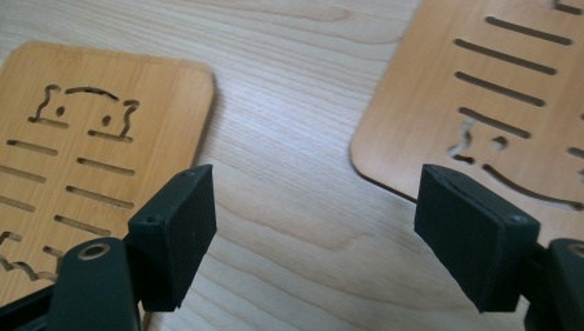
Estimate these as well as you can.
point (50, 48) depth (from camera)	17.4 cm
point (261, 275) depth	12.8 cm
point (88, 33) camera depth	18.1 cm
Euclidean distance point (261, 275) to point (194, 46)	12.4 cm
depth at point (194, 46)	16.2 cm
